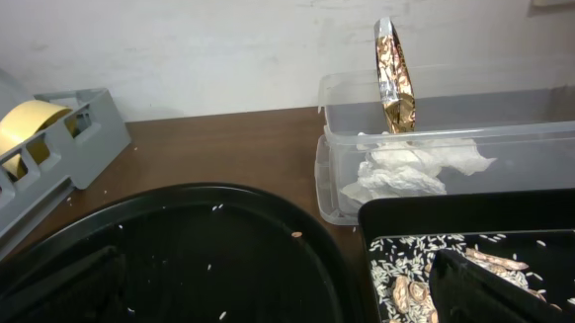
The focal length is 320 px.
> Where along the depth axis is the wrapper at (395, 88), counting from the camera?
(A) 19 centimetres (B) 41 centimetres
B
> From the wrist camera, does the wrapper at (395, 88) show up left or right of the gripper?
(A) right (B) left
A
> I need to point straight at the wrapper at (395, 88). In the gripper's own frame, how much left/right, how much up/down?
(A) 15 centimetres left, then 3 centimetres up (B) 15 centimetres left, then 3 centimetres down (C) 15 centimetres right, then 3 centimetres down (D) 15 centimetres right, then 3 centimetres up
C
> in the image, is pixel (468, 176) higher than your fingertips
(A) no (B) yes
B
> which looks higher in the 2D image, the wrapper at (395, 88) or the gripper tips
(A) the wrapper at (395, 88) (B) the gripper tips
A
